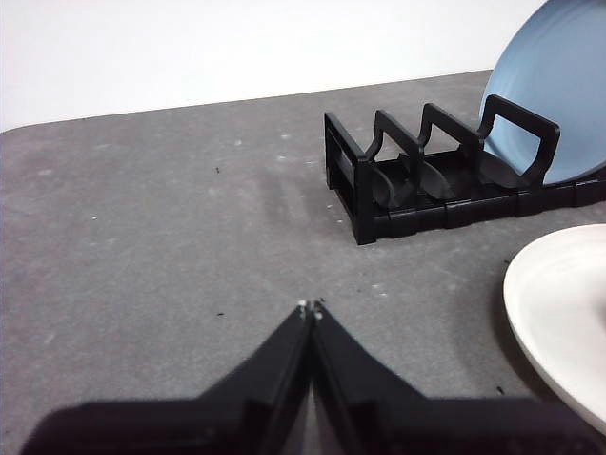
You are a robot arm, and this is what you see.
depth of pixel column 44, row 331 30 centimetres.
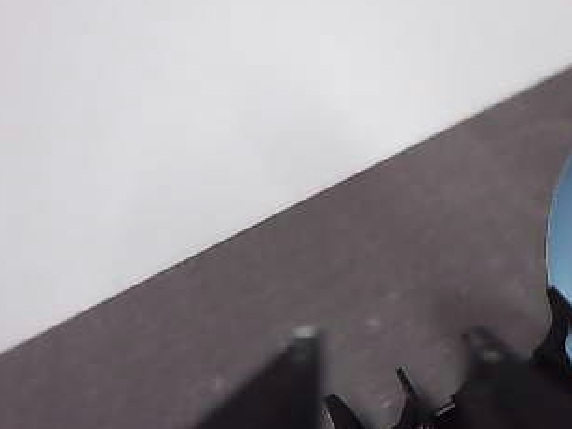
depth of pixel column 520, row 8 86 centimetres.
